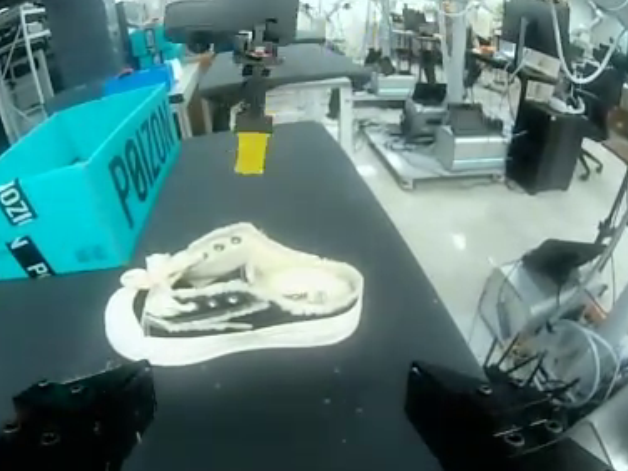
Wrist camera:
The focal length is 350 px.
Q1. If you tore the picture into two strips with a vertical tear separating the shoe from the shoebox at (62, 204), which strip would the shoebox be on, the right or left strip?
A1. left

Q2. To get the shoebox centred in the shot as soon as possible, should the camera turn right or left?
A2. left

